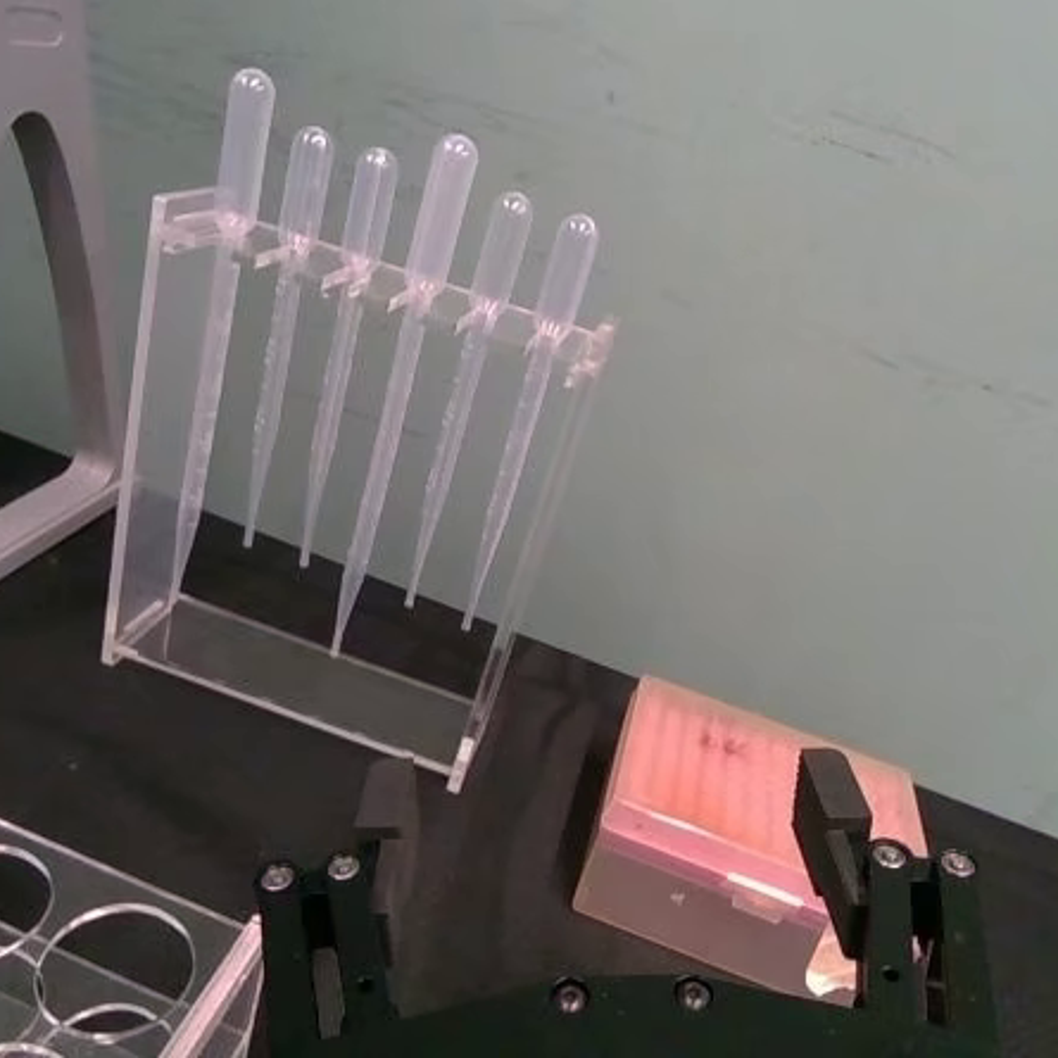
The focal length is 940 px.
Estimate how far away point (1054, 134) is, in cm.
58.7
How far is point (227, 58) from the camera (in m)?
0.703
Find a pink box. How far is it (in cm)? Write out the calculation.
Position in the image: (731, 807)
Endpoints: (703, 958), (782, 724)
Size in pixels = sqrt((782 - 703)**2 + (958 - 724)**2) = 247 px
True size ~ 9.1 cm
Depth = focal length * true size / size in pixels = 940 * 9.1 / 247 = 34.6 cm
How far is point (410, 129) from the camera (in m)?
0.690
